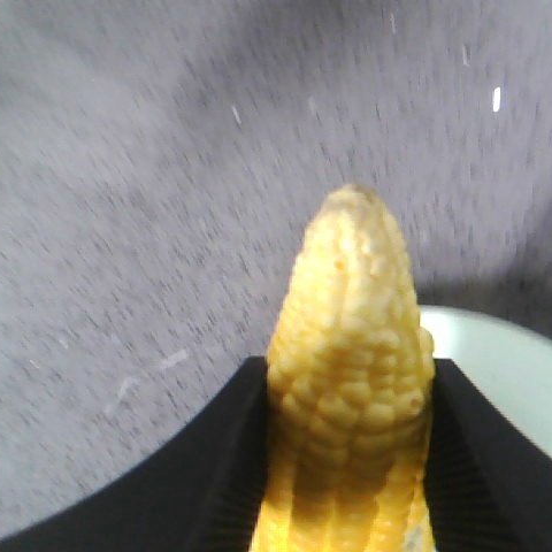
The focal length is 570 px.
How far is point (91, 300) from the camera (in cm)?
28.9
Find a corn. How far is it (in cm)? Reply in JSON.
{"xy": [350, 353], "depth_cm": 9.4}
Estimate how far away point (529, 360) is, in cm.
20.6
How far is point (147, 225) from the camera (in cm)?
28.3
